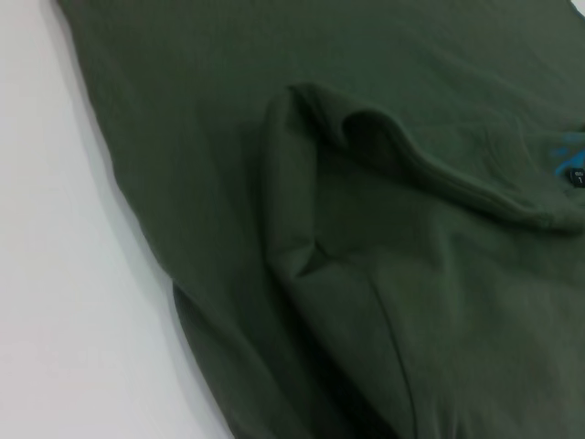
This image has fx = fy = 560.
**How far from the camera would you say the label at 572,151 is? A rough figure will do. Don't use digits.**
thirty-seven centimetres

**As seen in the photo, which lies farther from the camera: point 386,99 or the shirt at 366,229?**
point 386,99

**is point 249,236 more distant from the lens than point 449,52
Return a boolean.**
false

